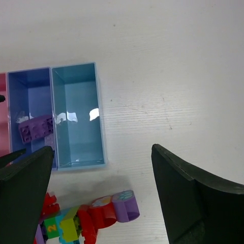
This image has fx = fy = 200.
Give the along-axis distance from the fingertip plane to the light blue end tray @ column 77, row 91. 217 mm.
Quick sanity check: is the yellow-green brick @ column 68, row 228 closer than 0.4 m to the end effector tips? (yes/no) Yes.
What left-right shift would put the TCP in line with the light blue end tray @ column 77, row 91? 55 mm left.
